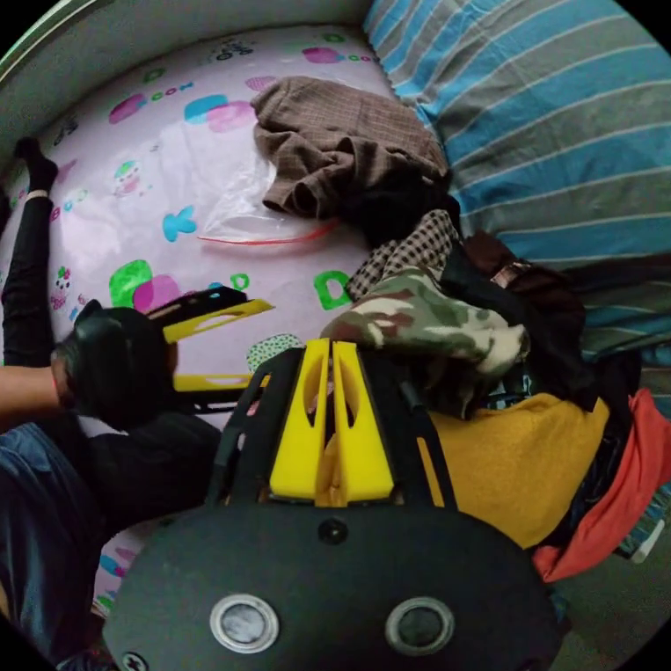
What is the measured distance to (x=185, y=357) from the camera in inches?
15.44

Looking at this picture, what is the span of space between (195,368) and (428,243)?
467mm

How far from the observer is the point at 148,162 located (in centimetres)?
35.7

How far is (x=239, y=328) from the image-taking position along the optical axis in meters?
0.41

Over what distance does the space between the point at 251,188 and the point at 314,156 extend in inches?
5.23

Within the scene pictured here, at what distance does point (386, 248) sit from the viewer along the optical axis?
17.05 inches

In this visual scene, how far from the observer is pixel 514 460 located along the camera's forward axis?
0.24m

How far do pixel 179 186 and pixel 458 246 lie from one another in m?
0.55

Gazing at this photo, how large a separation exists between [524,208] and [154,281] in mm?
701

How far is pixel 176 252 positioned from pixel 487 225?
0.63m

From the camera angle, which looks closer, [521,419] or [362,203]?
[521,419]

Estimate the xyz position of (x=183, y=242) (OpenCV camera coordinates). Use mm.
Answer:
(-281, -172, 384)

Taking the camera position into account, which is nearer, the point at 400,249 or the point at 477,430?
the point at 477,430

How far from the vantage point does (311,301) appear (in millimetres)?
428

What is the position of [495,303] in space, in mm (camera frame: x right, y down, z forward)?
(246, -49, 330)

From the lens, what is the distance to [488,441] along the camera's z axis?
0.841 ft

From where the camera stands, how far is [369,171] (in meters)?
0.37

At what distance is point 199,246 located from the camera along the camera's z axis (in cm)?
39.0

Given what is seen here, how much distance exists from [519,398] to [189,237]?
629mm

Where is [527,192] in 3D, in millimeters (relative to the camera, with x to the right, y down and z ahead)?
(345, -258, 316)

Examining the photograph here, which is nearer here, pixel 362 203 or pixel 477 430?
pixel 477 430
